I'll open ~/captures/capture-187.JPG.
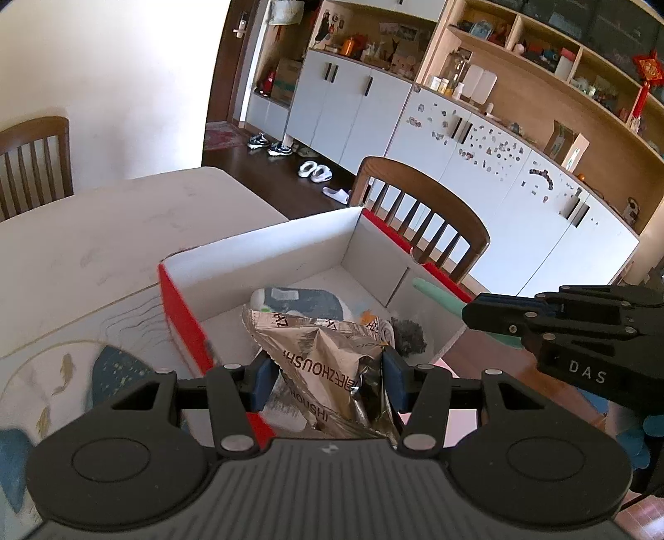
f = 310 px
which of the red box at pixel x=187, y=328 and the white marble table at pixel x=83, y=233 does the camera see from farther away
the white marble table

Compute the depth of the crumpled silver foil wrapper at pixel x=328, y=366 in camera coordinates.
0.132 m

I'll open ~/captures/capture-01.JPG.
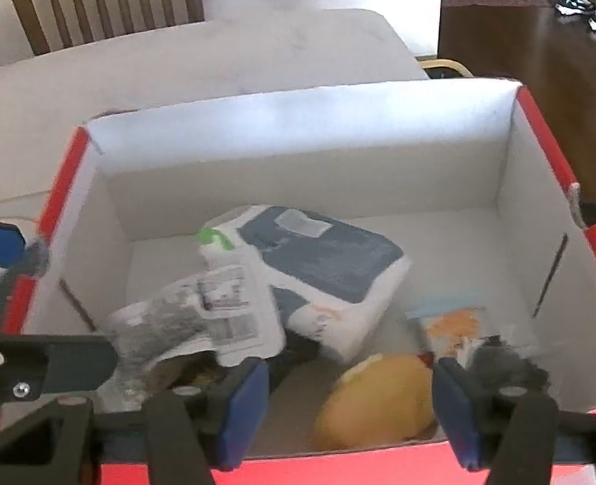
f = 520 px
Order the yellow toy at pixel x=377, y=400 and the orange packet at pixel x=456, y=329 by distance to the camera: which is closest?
the yellow toy

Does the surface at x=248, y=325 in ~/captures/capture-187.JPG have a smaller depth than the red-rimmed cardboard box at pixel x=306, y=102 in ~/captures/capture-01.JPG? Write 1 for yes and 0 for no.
1

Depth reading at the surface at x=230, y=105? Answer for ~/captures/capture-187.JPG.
2.699 m

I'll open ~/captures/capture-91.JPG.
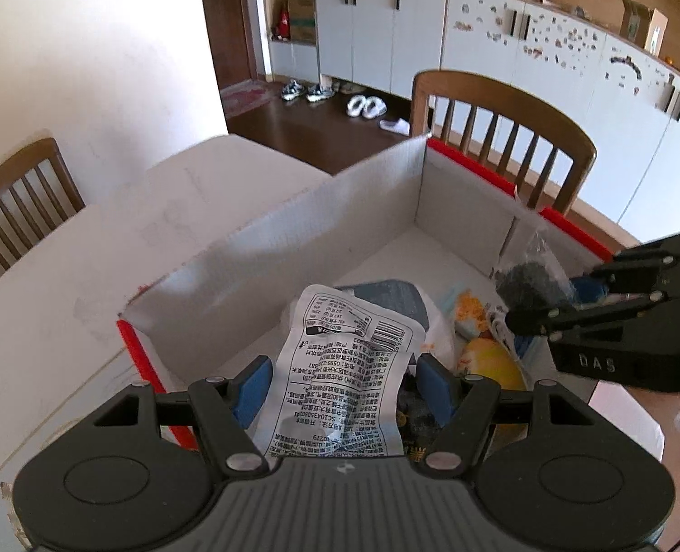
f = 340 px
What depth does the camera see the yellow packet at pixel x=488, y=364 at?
0.211 m

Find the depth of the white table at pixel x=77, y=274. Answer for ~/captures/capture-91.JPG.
0.331 m

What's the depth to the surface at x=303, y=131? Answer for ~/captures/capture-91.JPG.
2.015 m

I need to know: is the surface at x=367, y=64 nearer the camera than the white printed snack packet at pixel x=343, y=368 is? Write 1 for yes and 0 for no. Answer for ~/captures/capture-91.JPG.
0

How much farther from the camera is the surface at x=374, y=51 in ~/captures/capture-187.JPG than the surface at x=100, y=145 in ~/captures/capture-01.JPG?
1.620 m

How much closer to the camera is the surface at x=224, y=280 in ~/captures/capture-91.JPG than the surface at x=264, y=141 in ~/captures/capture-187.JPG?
2.304 m

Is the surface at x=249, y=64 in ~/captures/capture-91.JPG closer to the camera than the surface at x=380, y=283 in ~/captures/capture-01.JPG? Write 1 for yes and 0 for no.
0

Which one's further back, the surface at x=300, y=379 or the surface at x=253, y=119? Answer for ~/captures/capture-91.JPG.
the surface at x=253, y=119

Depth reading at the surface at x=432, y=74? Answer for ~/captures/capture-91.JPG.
0.661 m

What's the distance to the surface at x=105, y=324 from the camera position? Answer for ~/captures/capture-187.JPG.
0.294 m

